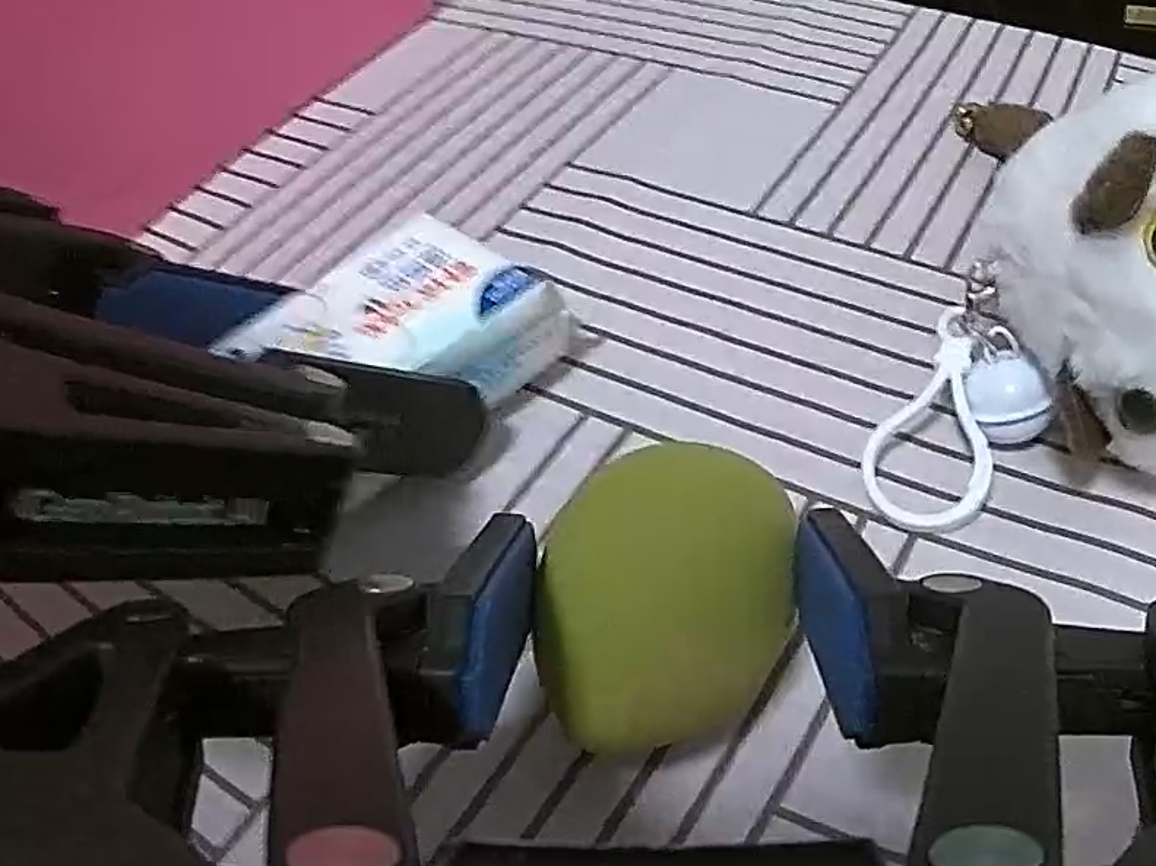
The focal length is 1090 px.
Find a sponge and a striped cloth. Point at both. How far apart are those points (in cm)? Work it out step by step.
Sponge: pixel (667, 565), depth ≈ 13.6 cm
Striped cloth: pixel (740, 177), depth ≈ 28.0 cm
Difference in the image plane ≈ 6.8 cm
Depth difference = 28.0 − 13.6 = 14.4 cm
Total distance = √(difference in the image plane² + depth difference²) = √(6.8² + 14.4²) = 15.9 cm
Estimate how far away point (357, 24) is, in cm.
33.7
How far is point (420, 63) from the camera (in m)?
0.344
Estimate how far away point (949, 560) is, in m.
0.185
